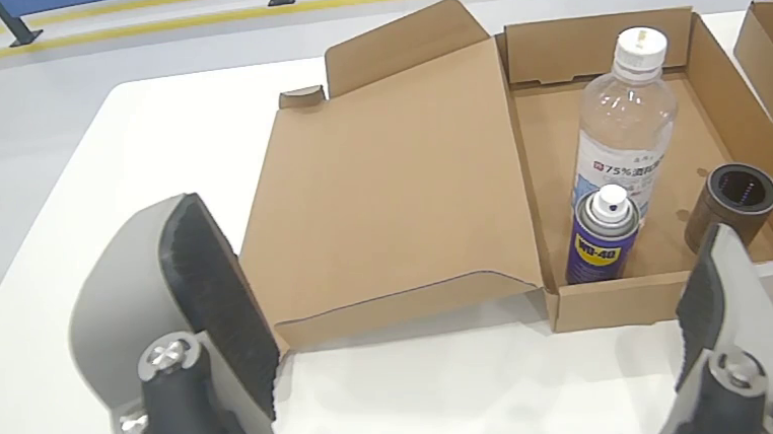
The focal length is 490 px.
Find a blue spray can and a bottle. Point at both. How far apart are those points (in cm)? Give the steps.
Blue spray can: pixel (606, 222), depth ≈ 31.6 cm
Bottle: pixel (628, 106), depth ≈ 31.7 cm
Gap across the image ≈ 7.7 cm
Depth gap = 31.7 - 31.6 = 0.1 cm
Total distance = √(gap across the image² + depth gap²) = √(7.7² + 0.1²) = 7.7 cm
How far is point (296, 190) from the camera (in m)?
0.480
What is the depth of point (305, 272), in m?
0.413
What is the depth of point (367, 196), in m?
0.442
